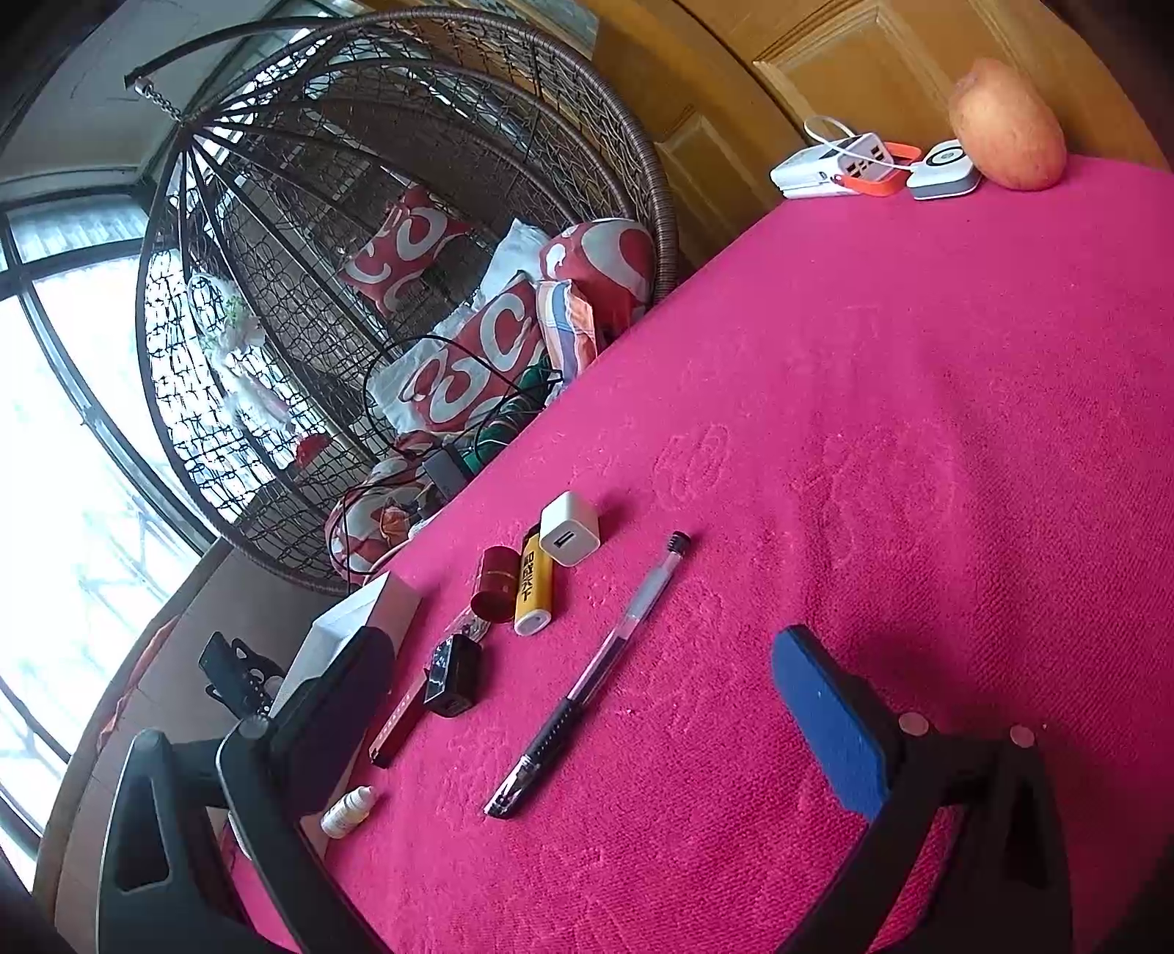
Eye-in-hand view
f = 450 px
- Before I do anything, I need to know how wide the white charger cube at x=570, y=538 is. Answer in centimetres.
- 4 cm.
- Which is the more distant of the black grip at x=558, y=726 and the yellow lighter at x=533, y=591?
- The yellow lighter.
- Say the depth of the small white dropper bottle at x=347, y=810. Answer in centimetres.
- 21 cm.
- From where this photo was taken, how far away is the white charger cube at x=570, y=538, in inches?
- 9 in.
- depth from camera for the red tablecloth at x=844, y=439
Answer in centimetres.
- 16 cm.
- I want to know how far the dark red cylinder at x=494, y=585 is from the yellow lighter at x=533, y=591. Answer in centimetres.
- 3 cm.
